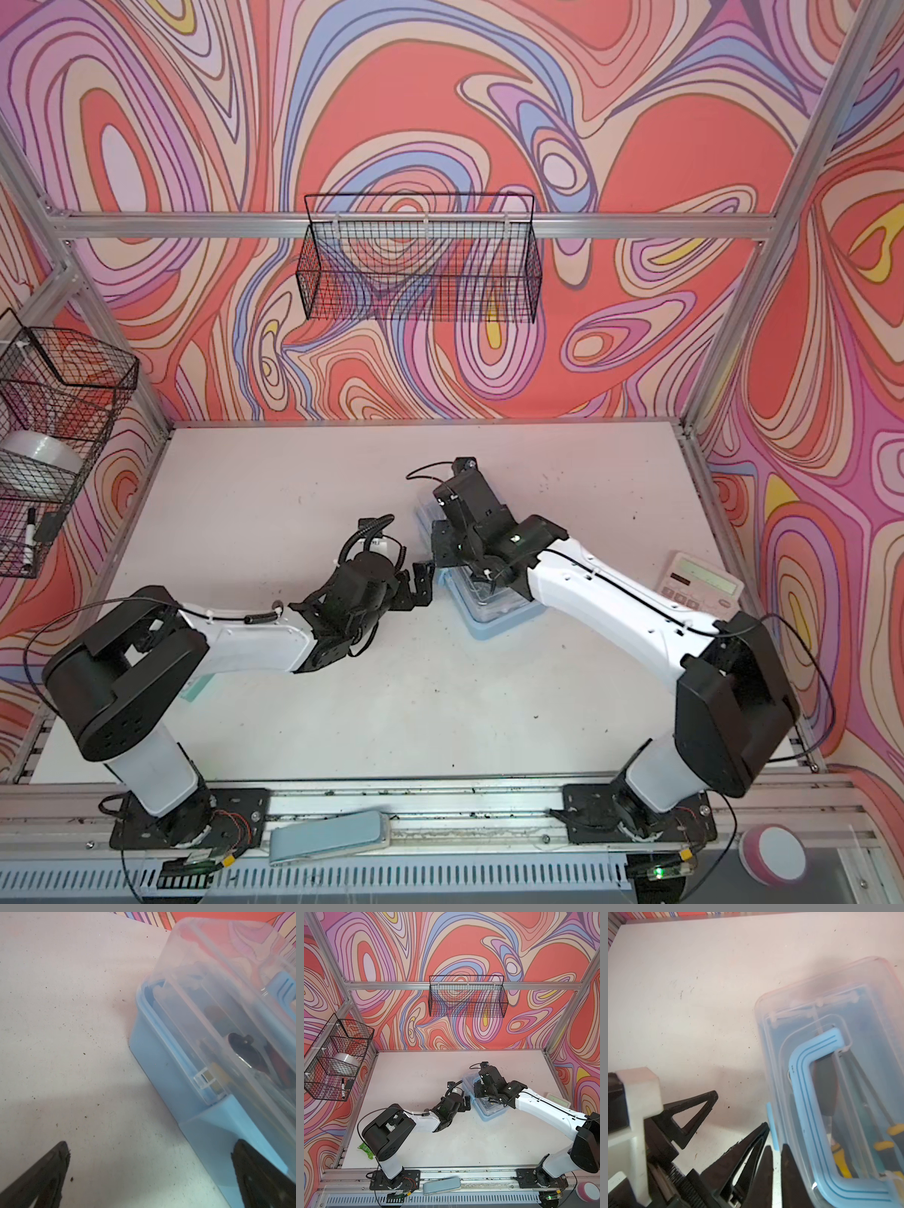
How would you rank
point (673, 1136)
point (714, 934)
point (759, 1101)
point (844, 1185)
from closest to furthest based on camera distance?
point (844, 1185) < point (673, 1136) < point (759, 1101) < point (714, 934)

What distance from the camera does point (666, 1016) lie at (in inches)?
15.49

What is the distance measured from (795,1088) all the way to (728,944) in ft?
1.255

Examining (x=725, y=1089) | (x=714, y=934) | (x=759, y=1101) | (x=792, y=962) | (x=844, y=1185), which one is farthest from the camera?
(x=714, y=934)

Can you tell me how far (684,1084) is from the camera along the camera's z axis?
0.333 meters

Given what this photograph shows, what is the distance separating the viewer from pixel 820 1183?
12.0cm

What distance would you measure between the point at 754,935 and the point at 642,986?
11.84 inches

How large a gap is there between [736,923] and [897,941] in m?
0.342

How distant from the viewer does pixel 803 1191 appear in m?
0.061

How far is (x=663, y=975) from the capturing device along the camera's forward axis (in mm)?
431

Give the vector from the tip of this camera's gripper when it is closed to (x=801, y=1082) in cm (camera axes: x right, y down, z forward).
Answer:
(3.1, -3.2, 4.9)

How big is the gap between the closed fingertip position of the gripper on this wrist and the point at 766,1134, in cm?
9.2

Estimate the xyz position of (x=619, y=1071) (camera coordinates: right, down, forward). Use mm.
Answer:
(-95, 8, 129)

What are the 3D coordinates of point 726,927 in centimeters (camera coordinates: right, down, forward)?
(-7.0, -30.0, 40.9)

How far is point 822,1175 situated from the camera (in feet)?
0.401

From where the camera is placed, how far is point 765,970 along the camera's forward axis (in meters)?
0.341

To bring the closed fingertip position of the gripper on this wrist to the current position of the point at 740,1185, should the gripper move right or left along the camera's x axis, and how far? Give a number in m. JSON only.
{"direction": "left", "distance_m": 0.024}

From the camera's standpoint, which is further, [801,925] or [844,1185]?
[801,925]

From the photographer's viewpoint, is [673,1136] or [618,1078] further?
[673,1136]

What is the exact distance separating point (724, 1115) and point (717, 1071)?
2.95 inches

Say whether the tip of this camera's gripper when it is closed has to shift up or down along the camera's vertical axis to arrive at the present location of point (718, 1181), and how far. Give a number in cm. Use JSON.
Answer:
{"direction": "down", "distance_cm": 3.5}

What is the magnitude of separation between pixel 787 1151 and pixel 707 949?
45.3 cm

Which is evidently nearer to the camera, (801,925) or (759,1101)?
(759,1101)

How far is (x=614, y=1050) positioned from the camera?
41.7 centimetres

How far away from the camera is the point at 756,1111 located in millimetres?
273

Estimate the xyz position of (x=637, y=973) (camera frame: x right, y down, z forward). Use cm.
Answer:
(-30.1, -21.2, 46.5)

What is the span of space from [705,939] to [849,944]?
1.082ft
